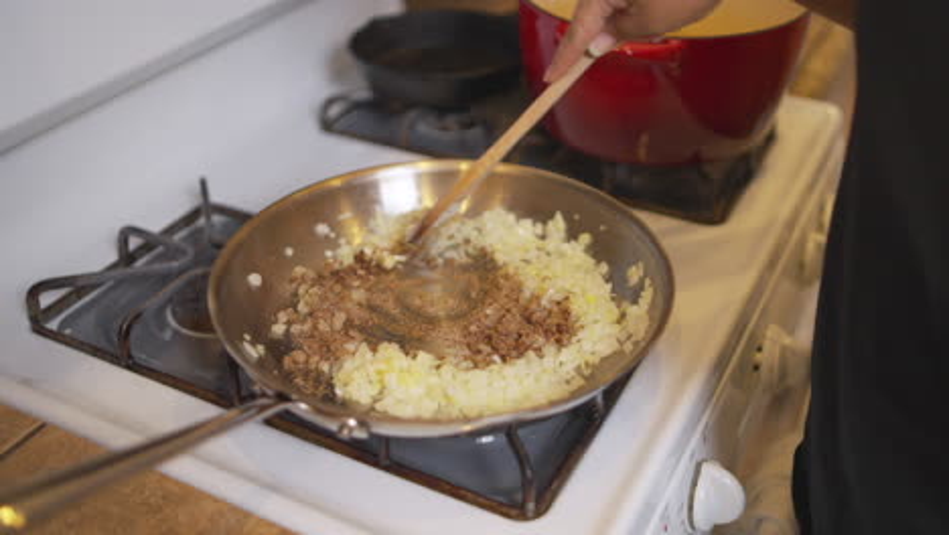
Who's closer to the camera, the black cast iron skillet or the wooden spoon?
the wooden spoon

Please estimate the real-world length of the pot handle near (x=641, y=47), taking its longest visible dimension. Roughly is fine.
approx. 4 inches

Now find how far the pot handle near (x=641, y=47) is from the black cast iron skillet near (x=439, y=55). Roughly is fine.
approx. 12 inches

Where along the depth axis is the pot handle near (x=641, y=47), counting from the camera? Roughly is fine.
approx. 37 inches

